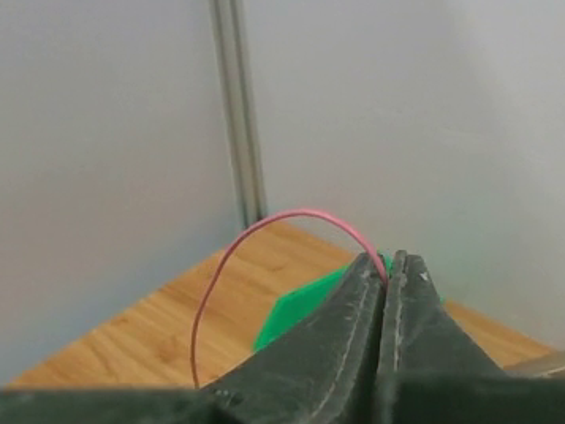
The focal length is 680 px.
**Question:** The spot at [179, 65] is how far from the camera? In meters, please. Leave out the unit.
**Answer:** 0.88

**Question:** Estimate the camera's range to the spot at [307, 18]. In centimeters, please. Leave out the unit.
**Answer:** 81

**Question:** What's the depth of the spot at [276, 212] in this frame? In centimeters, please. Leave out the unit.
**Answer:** 104

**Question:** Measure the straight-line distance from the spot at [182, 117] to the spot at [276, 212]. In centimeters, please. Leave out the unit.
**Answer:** 21

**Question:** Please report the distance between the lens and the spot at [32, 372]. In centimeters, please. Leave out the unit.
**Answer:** 84

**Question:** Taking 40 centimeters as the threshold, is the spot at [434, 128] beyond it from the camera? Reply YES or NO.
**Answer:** YES

